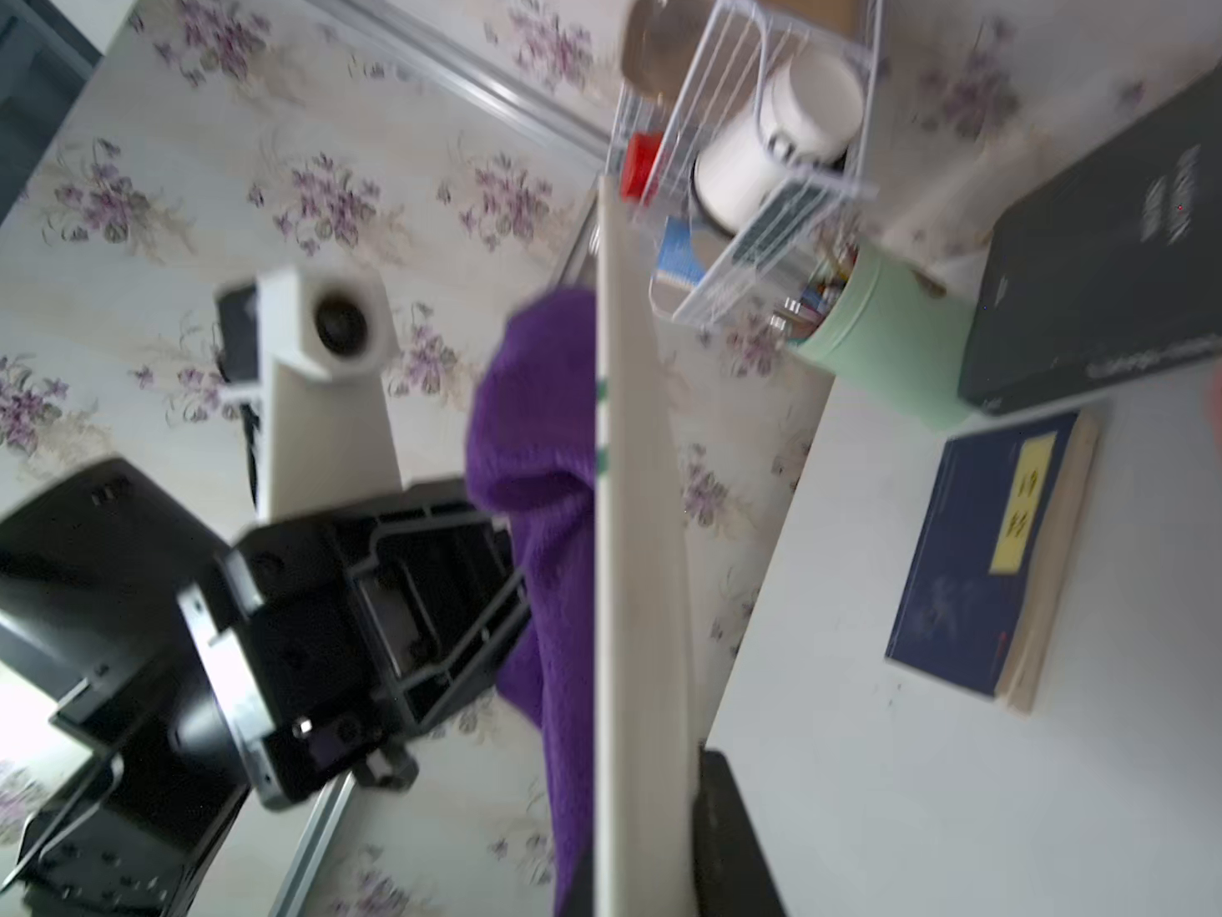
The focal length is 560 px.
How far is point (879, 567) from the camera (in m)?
0.530
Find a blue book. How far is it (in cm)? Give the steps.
Location: (972, 625)
Edges: (957, 684), (1025, 422)
Size in the image = √((1025 - 957)² + (684 - 422)²) = 271 px
True size ≈ 18.3 cm
Depth = focal length × true size / size in the image = 560 × 18.3 / 271 = 37.8 cm
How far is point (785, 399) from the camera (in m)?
0.821
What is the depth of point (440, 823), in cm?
68.5
